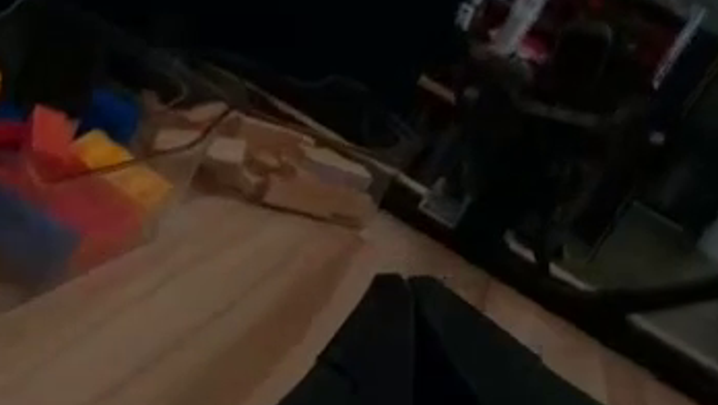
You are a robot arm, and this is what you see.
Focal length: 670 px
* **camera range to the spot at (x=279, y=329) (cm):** 45.4
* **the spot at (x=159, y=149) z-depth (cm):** 57.6
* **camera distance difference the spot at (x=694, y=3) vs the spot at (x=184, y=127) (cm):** 357.9
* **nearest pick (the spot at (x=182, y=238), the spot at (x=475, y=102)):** spot at (x=182, y=238)
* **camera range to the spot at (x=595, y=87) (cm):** 57.6
